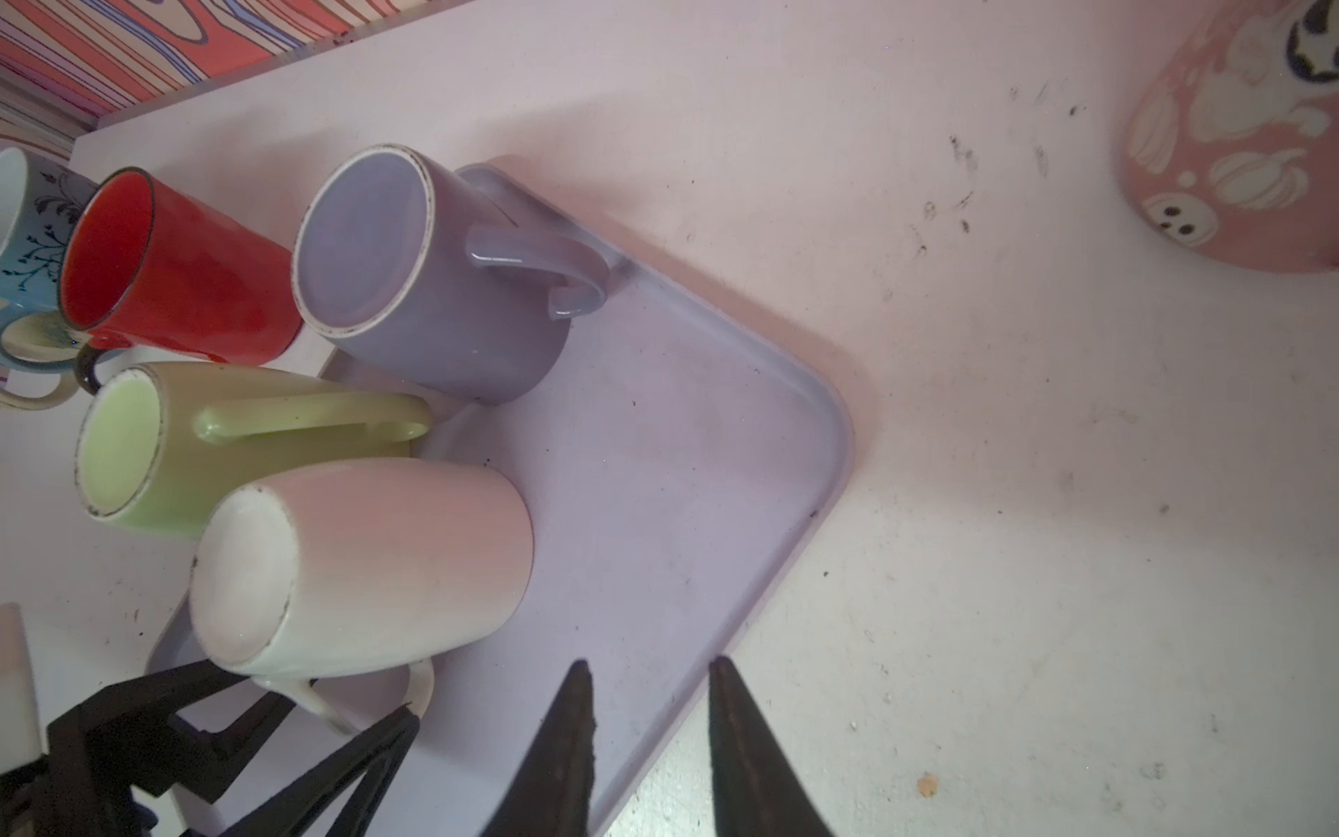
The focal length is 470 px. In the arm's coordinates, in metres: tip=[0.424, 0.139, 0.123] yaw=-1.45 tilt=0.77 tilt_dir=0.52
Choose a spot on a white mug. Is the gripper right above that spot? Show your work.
White mug: at (360, 565)
Spot straight below the gripper: (728, 606)
Error right in the image: about -0.106 m
Error up in the image: about 0.019 m
Image right, in the arm's axes = (cos(yaw), sin(yaw)) = (cos(-1.45), sin(-1.45)) = (0.121, -0.993)
Image up, in the arm's axes = (-sin(yaw), cos(yaw)) = (0.993, 0.121)
Move = error right * image right + error up * image up = -0.106 * (0.121, -0.993) + 0.019 * (0.993, 0.121) = (0.006, 0.108) m
Target = tip + move = (0.424, 0.139) + (0.006, 0.108) = (0.430, 0.247) m
Distance to move = sqrt(0.006^2 + 0.108^2) = 0.108 m
Lined up (within 0.02 m)? 0.108 >= 0.02, so no
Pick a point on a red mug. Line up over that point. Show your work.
Red mug: at (174, 280)
Spot straight below the gripper: (728, 606)
Error right in the image: about -0.275 m
Error up in the image: about 0.154 m
Image right, in the arm's axes = (cos(yaw), sin(yaw)) = (cos(-1.45), sin(-1.45)) = (0.121, -0.993)
Image up, in the arm's axes = (-sin(yaw), cos(yaw)) = (0.993, 0.121)
Move = error right * image right + error up * image up = -0.275 * (0.121, -0.993) + 0.154 * (0.993, 0.121) = (0.120, 0.292) m
Target = tip + move = (0.424, 0.139) + (0.120, 0.292) = (0.544, 0.431) m
Distance to move = sqrt(0.120^2 + 0.292^2) = 0.316 m
Lined up before moving (within 0.02 m)? 0.316 >= 0.02, so no
